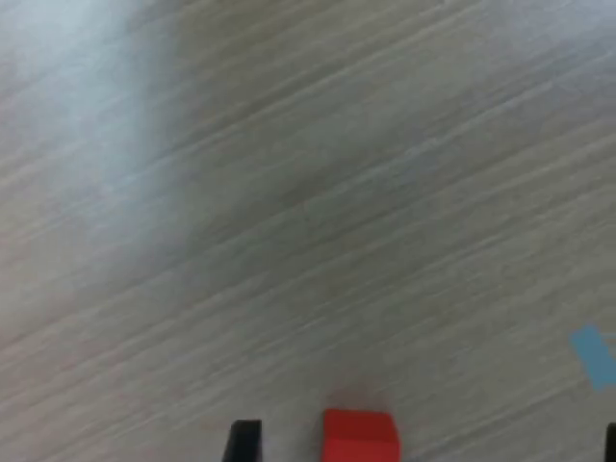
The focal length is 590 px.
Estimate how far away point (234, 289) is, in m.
0.221
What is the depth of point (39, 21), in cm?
21.5
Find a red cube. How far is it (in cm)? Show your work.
Pixel: (358, 435)
Endpoints: (324, 435), (397, 435)
Size in pixels = 397 - 324 = 73 px
True size ≈ 2.5 cm
Depth = focal length * true size / size in pixels = 590 * 2.5 / 73 = 20.2 cm
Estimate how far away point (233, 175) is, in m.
0.218
